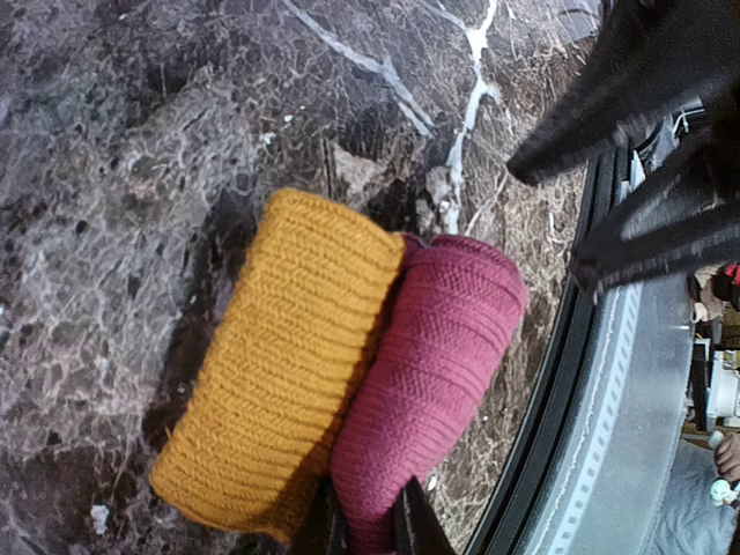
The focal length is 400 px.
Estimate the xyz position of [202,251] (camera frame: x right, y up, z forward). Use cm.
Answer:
(-3.6, 0.6, 8.6)

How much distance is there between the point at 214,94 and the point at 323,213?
0.04 m

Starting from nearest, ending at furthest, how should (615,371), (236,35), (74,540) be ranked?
1. (74,540)
2. (236,35)
3. (615,371)

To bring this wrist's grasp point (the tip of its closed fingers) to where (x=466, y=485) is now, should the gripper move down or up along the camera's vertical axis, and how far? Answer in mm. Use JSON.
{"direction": "down", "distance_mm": 28}

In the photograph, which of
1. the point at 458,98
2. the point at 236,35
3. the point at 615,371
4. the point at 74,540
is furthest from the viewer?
the point at 615,371

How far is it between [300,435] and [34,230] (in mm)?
72

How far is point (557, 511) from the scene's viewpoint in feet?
0.58

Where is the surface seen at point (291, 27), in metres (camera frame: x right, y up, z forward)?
(-0.020, 0.074, 0.100)

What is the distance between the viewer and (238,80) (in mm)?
91

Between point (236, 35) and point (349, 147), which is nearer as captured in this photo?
point (236, 35)

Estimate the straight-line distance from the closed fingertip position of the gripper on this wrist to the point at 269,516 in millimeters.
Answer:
27

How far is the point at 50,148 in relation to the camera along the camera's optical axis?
0.211 feet

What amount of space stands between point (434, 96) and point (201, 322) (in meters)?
0.11

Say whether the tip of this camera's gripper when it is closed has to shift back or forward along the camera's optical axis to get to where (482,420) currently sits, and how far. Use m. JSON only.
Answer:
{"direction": "forward", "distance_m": 0.052}

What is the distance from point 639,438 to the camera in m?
0.28

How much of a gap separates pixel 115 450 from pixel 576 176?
246 mm

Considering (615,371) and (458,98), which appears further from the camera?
(615,371)

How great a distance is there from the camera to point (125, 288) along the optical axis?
0.246 feet

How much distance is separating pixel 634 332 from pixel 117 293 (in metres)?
0.32

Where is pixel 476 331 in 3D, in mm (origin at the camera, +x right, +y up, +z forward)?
(26, -12, 87)

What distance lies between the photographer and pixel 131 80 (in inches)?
2.94

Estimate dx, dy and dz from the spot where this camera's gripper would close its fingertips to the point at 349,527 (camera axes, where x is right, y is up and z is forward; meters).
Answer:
(-0.004, 0.005, -0.026)

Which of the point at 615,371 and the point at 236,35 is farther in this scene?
the point at 615,371

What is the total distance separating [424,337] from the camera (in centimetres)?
8.5

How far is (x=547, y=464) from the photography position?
176 mm

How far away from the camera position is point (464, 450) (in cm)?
13.6

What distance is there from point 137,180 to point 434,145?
96 millimetres
